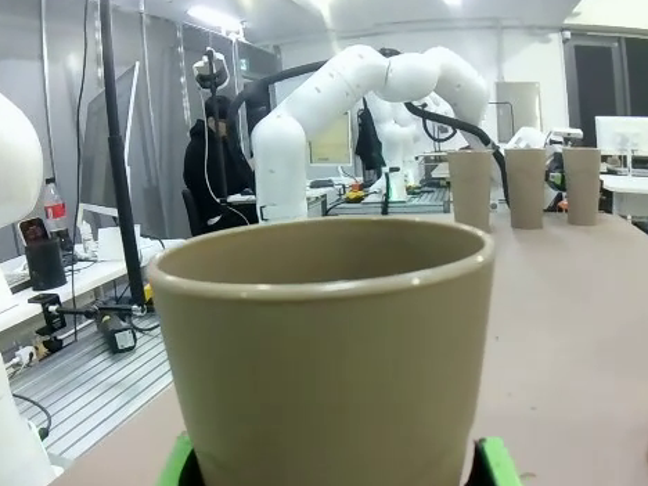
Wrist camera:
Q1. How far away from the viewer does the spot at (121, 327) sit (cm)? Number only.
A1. 85.5

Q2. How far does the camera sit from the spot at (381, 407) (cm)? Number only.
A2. 7.4

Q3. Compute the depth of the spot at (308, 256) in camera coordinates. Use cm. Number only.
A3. 13.3

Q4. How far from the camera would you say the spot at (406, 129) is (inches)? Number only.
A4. 100.4

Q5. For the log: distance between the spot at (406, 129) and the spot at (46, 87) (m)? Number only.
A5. 3.074

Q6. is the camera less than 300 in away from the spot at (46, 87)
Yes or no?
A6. Yes.

